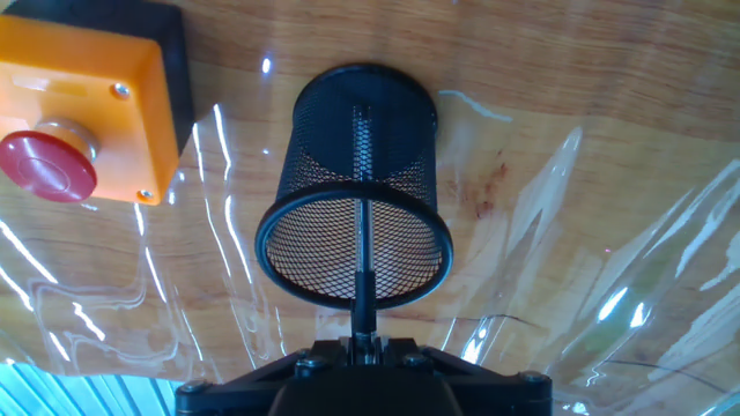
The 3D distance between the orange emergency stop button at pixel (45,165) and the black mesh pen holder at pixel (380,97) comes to 148 mm.
